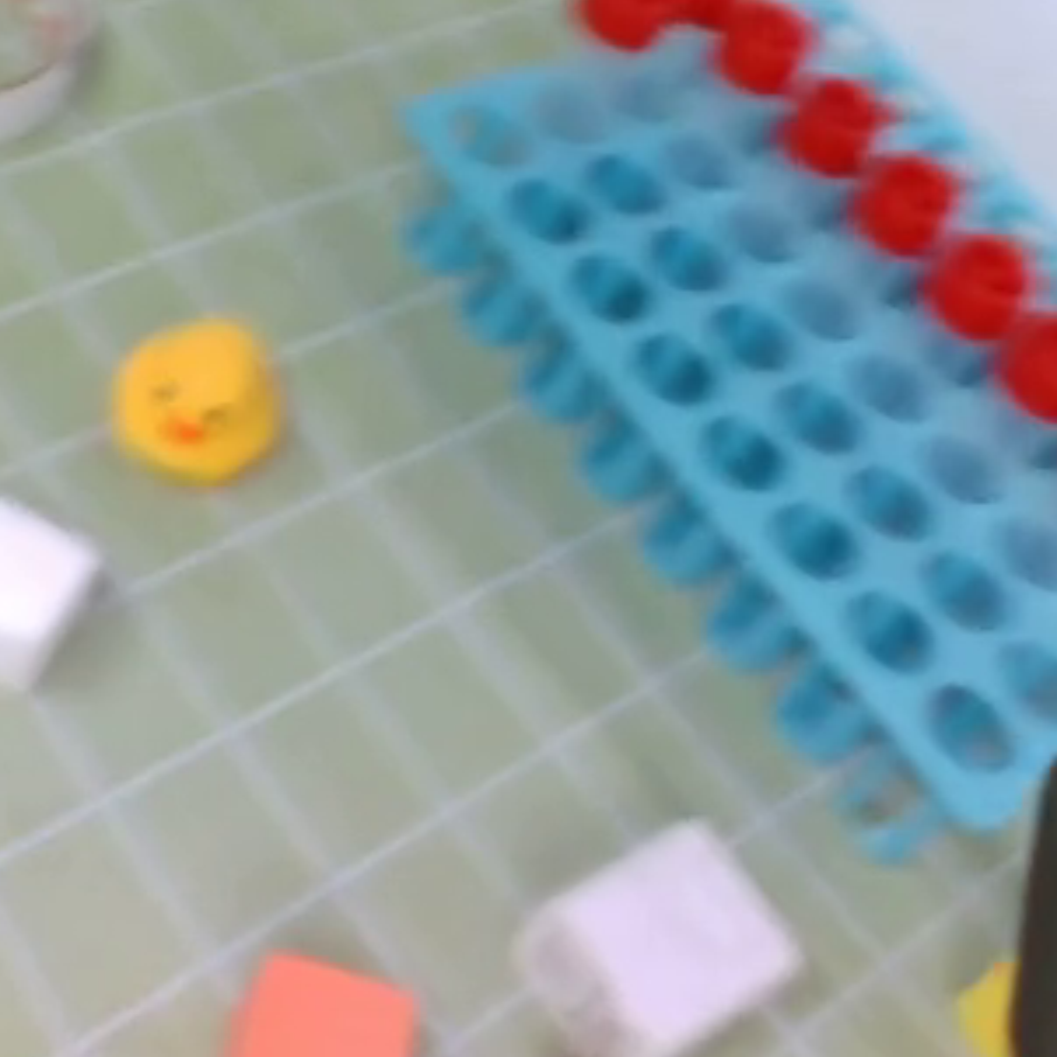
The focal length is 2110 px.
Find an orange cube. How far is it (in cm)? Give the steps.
Position in the image: (323, 1034)
Edge pixels: (232, 1043), (414, 1043)
Apparent span = 414 - 232 = 182 px
Physical span ~ 4.1 cm
Depth = focal length * physical span / apparent span = 2110 * 4.1 / 182 = 47.5 cm
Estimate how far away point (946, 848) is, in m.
0.60
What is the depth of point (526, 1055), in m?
0.52
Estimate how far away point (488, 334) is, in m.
0.67
